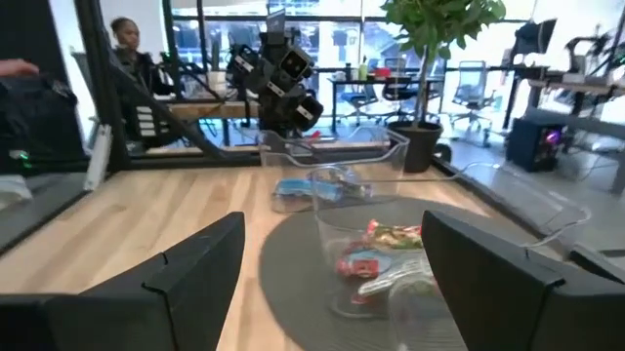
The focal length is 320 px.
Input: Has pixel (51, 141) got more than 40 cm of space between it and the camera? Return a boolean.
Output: true
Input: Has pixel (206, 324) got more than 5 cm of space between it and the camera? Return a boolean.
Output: true
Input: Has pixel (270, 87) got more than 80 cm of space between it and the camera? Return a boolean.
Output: false
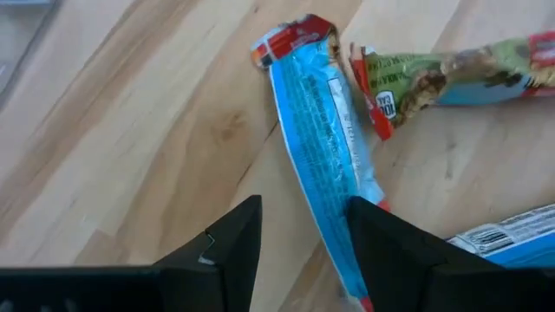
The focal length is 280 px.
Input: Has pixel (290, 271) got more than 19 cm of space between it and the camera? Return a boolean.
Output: false
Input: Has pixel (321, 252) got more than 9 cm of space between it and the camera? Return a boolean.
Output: true
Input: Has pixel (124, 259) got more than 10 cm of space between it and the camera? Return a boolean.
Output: true
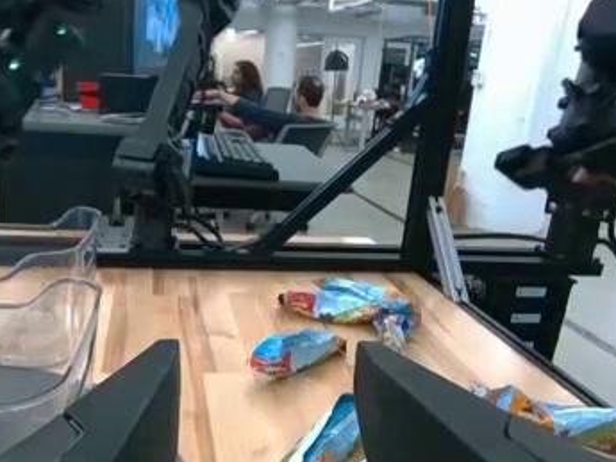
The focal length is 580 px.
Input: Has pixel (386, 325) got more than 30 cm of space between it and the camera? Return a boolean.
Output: true
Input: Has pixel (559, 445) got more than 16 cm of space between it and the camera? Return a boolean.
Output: false
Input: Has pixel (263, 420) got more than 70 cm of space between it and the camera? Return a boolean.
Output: false
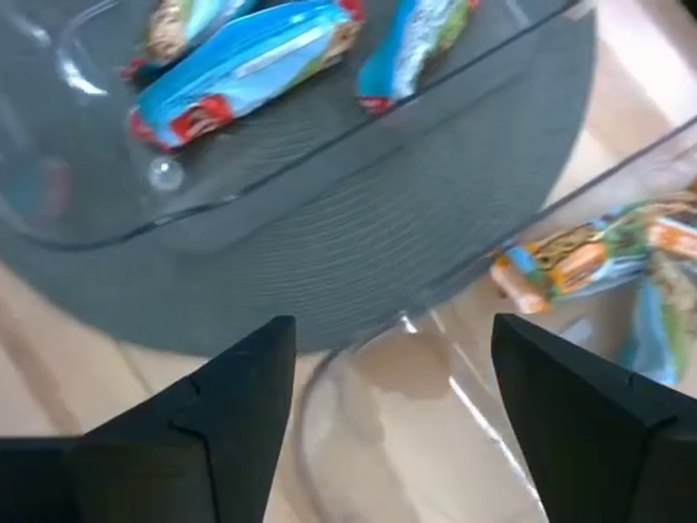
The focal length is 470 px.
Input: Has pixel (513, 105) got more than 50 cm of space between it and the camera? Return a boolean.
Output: false
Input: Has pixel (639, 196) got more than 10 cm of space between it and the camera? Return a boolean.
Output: true
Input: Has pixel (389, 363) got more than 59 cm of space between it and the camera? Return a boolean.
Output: false
